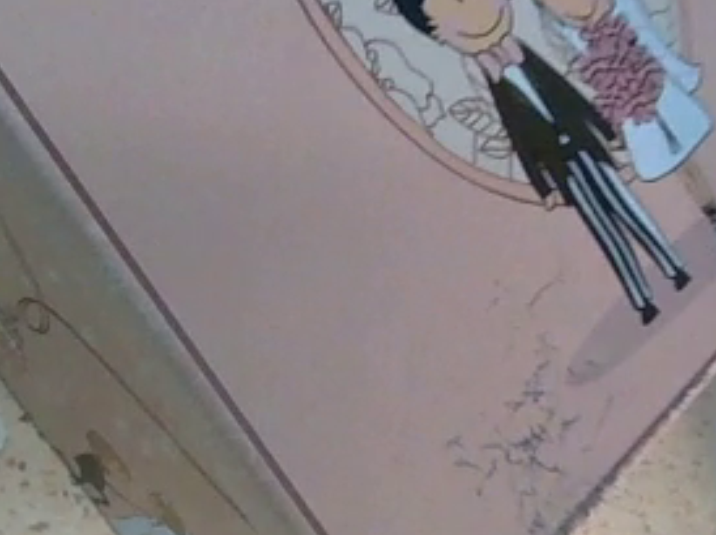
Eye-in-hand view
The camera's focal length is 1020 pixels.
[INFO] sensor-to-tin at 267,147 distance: 180mm
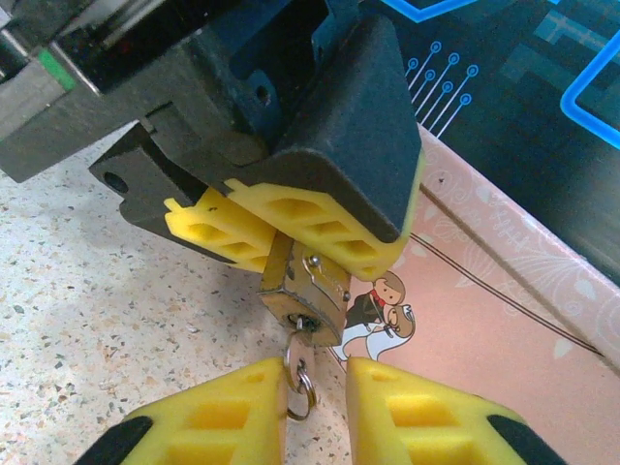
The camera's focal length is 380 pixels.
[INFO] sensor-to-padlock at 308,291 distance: 91mm
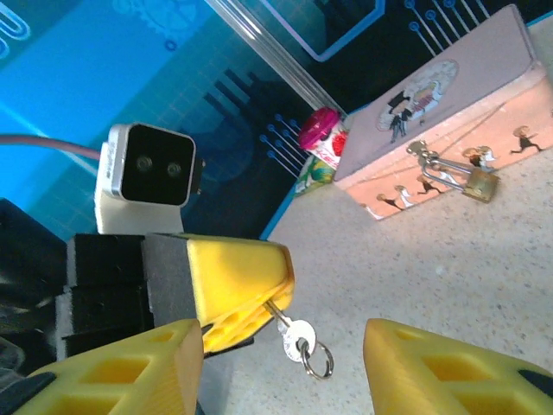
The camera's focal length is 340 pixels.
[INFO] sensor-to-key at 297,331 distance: 127mm
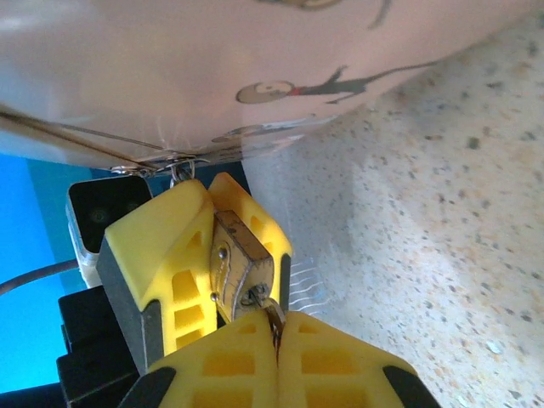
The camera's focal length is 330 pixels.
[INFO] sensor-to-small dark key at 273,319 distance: 85mm
